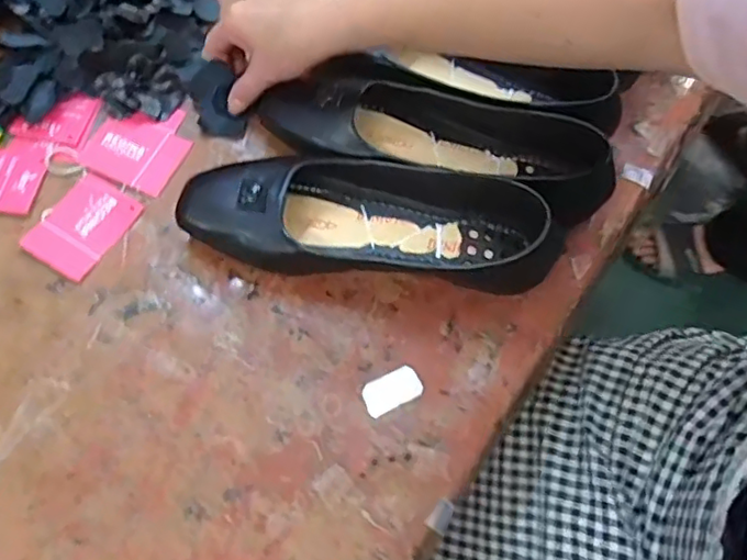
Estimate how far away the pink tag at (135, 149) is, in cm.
51.9
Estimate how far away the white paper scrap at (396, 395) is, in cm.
44.2
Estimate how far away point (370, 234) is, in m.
0.425
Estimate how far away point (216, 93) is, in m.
0.522
